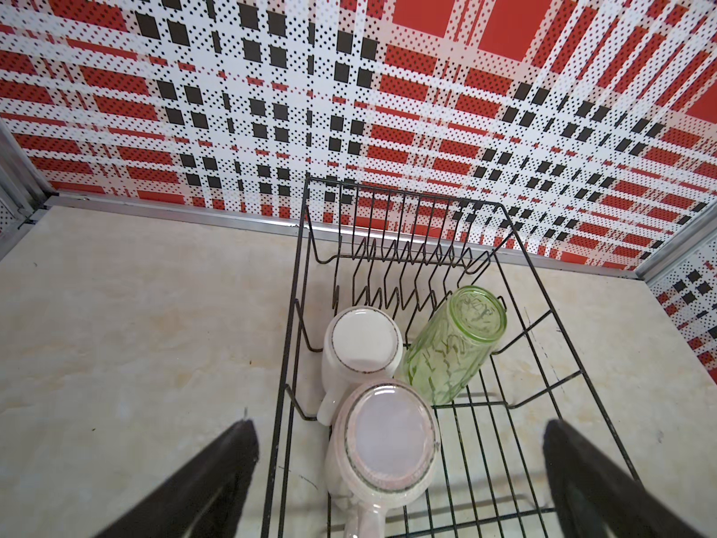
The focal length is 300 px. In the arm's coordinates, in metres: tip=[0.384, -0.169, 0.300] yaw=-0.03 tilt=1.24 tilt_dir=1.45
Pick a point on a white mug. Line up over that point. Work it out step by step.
White mug: pixel (362, 342)
Spot straight below the gripper: (321, 534)
Offset right in the image ≈ 0.010 m
Offset up in the image ≈ 0.134 m
Image right, in the arm's axes = (cos(yaw), sin(yaw)) = (cos(-0.03), sin(-0.03)) = (1.000, -0.030)
Image up, in the arm's axes = (-sin(yaw), cos(yaw)) = (0.030, 1.000)
Move = offset right × image right + offset up × image up = 0.010 × (1.000, -0.030) + 0.134 × (0.030, 1.000) = (0.014, 0.134) m
Goal = tip + move = (0.384, -0.169) + (0.014, 0.134) = (0.398, -0.035) m
Distance to move = √(0.014² + 0.134²) = 0.135 m
Already lined up (within 0.02 m)? 0.135 ≥ 0.02, so no
